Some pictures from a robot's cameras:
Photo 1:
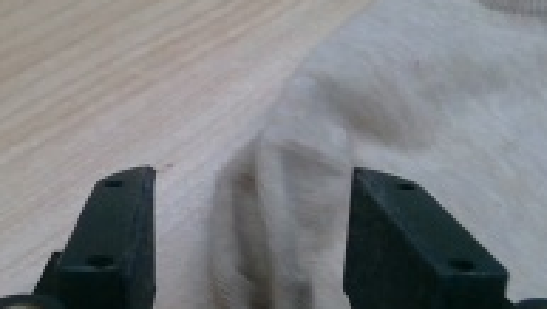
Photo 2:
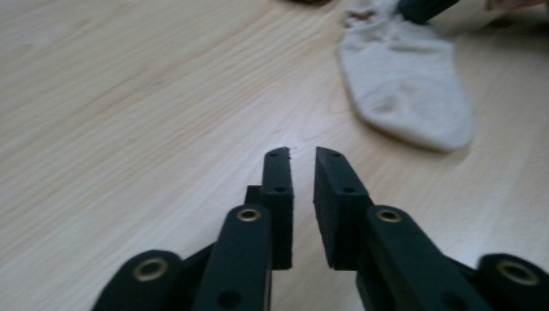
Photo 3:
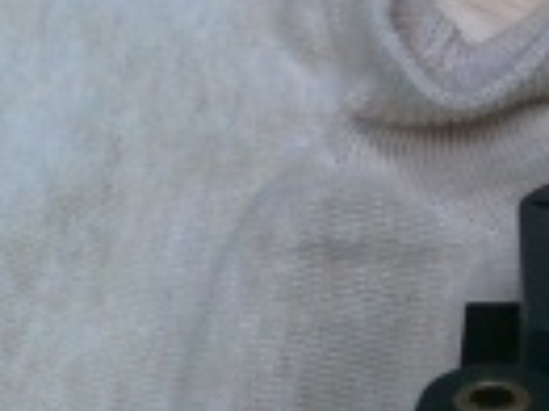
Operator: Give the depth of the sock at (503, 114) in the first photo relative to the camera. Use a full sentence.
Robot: From where the picture was taken, the sock at (503, 114) in the first photo is about 6.7 inches away.
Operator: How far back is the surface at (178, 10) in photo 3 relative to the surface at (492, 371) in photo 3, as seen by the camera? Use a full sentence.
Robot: The additional distance from the camera to the surface at (178, 10) in photo 3, beyond the surface at (492, 371) in photo 3, is 2.1 inches.
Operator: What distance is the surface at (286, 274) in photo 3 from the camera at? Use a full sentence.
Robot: The range from the camera to the surface at (286, 274) in photo 3 is 3.9 inches.
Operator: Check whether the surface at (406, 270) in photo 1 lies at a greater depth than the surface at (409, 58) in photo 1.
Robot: no
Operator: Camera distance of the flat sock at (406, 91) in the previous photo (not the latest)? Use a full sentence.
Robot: The z-distance from the camera to the flat sock at (406, 91) in the previous photo (not the latest) is 7.7 inches.
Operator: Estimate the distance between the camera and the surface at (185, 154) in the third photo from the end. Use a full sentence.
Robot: Measured from the camera, the surface at (185, 154) in the third photo from the end is 6.1 inches away.
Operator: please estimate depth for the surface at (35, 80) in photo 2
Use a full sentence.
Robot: From where the picture was taken, the surface at (35, 80) in photo 2 is about 8.0 inches away.
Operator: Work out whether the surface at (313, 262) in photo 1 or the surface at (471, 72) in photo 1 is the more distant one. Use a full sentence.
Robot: Between the surface at (313, 262) in photo 1 and the surface at (471, 72) in photo 1, the one lying at greater depth is the surface at (471, 72) in photo 1.
